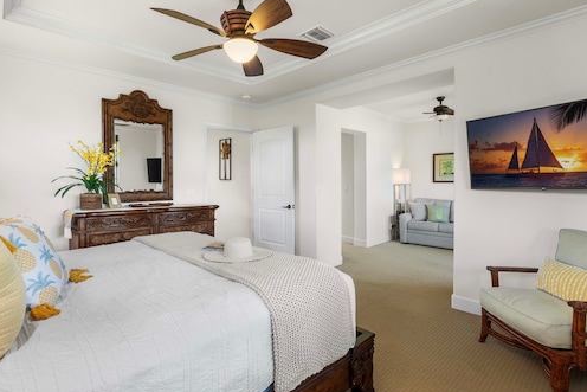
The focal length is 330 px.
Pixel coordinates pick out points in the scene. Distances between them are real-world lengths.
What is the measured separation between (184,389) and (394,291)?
10.6ft

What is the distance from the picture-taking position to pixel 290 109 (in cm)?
492

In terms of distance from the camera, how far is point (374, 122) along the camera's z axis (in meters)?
6.53

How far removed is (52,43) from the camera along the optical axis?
2.93m

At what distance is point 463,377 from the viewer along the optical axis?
227cm

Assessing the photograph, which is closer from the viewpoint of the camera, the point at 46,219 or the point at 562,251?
the point at 562,251

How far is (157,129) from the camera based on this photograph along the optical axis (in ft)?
13.7

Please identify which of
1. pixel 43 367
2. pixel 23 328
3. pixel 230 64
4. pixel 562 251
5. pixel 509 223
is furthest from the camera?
pixel 230 64

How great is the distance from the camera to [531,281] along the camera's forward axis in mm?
2954

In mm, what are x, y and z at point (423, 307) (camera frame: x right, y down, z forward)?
(1305, 1126, 3450)

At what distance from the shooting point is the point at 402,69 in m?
3.61

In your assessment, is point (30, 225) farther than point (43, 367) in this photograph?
Yes

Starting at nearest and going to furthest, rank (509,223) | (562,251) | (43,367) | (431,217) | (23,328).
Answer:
(43,367) < (23,328) < (562,251) < (509,223) < (431,217)

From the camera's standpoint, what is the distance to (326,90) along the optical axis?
4398mm

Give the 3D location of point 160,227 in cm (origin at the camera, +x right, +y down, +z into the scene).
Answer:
(-157, 37, 378)

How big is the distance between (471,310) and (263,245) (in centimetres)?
300

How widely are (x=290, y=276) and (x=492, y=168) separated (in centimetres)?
237

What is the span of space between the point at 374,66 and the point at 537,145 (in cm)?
178

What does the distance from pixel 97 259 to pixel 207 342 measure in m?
1.32

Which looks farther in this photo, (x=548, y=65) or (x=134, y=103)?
(x=134, y=103)

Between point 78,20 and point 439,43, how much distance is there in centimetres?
326

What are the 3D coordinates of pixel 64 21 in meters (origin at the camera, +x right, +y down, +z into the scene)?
(-1.99, -1.51, 2.70)

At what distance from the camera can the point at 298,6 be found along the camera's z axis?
8.54 ft
